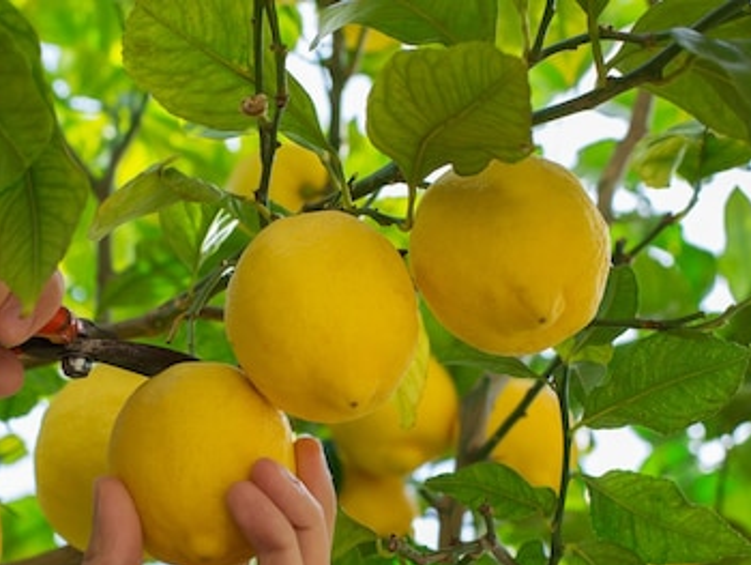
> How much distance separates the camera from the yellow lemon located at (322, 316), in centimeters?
76.3 centimeters
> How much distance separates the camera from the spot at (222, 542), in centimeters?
80.1 centimeters
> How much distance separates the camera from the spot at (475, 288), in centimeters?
78.2 centimeters
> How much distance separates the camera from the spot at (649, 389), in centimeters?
94.4 centimeters
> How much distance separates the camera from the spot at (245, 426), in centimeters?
79.5 centimeters
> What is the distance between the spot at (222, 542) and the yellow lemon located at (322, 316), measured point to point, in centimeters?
8.8 centimeters
